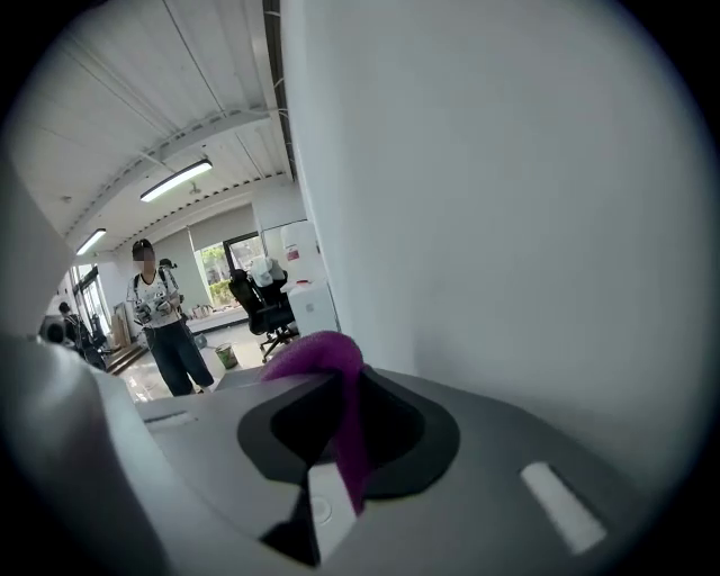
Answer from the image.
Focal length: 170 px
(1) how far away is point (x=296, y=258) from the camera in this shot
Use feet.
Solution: 4 feet
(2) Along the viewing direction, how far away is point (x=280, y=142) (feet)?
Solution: 6 feet
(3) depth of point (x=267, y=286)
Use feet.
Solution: 7 feet
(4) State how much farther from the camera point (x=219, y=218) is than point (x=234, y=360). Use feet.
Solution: 5 feet
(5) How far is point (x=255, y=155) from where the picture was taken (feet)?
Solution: 7 feet
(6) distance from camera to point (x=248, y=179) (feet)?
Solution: 9 feet
